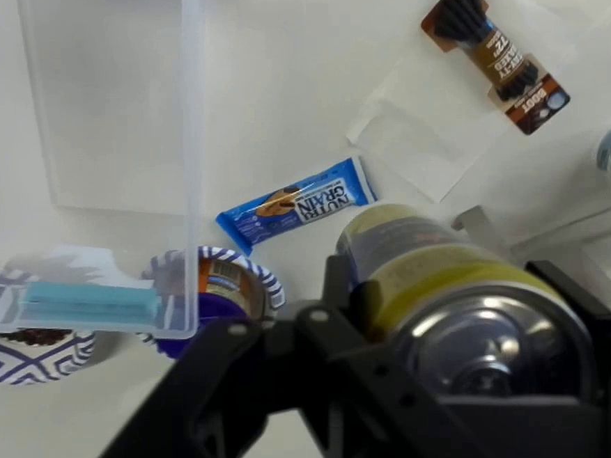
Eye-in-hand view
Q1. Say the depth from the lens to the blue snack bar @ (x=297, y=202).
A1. 463 mm

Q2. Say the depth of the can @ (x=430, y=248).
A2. 142 mm

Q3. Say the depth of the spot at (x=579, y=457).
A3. 79 mm

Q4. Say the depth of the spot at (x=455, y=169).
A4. 467 mm

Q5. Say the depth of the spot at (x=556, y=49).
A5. 409 mm

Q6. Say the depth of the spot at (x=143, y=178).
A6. 460 mm

